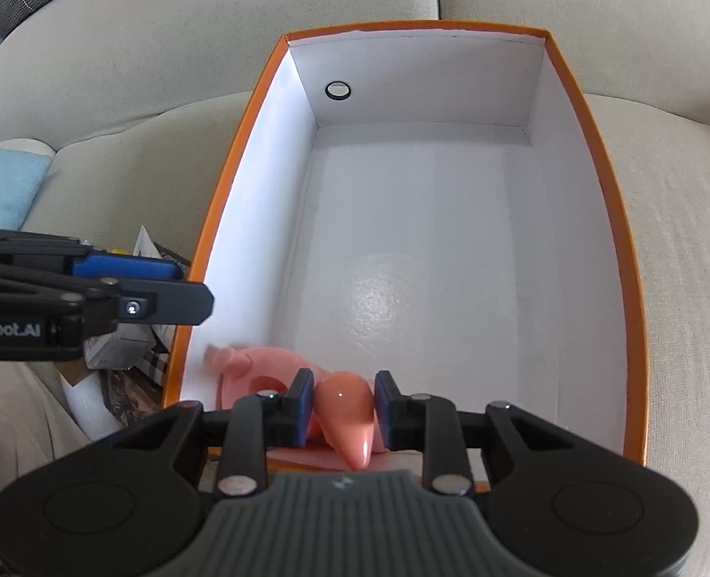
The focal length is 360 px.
Input: The orange box at (632, 279) nearer to the lens than the surface at (100, 113)?
Output: yes
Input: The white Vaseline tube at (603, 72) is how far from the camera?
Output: not in the image
Input: At which pixel can you see a pink plastic toy, and how far away, in centimetres?
Output: (349, 404), 12.2 centimeters
